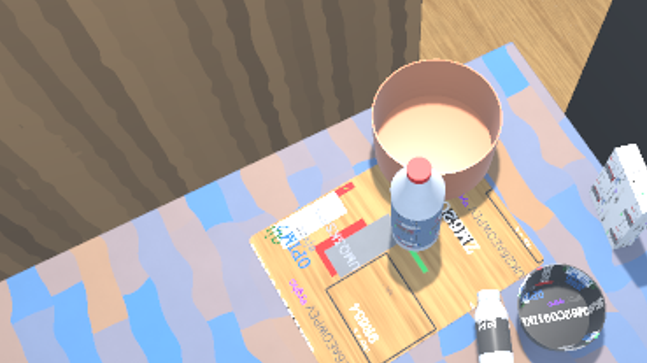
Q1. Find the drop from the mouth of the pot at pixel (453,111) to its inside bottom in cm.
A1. 9.8 centimetres.

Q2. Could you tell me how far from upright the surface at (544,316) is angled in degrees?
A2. 90 degrees.

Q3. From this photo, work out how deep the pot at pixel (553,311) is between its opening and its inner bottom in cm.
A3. 4.8 centimetres.

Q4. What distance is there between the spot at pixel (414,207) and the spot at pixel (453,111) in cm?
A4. 27.5 centimetres.

